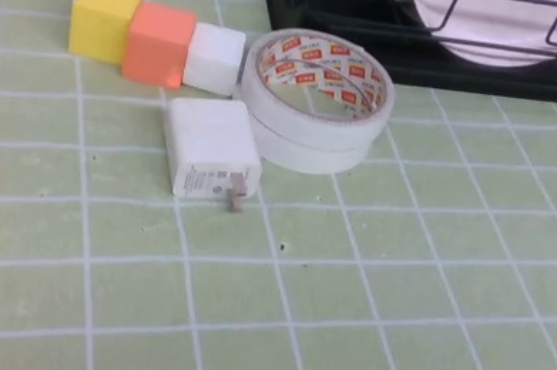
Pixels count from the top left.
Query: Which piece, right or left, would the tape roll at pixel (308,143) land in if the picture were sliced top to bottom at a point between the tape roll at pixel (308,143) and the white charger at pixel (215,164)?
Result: right
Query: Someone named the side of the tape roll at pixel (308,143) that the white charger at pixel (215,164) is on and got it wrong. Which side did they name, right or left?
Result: right
